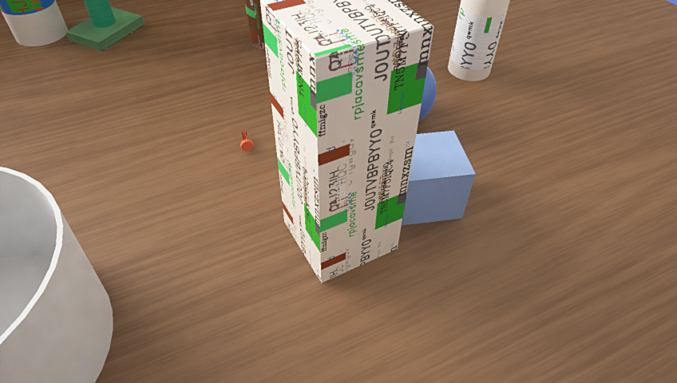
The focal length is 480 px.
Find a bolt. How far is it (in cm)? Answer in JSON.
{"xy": [246, 142], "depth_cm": 45.7}
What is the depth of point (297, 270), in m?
0.37
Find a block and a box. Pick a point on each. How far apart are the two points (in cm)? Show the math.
Block: pixel (437, 179), depth ≈ 37.0 cm
Box: pixel (345, 121), depth ≈ 26.3 cm
Offset in the image plane ≈ 7.8 cm
Depth offset = 37.0 − 26.3 = 10.7 cm
Total distance = √(offset in the image plane² + depth offset²) = √(7.8² + 10.7²) = 13.2 cm
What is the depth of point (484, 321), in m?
0.34
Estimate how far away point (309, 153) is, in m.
0.28
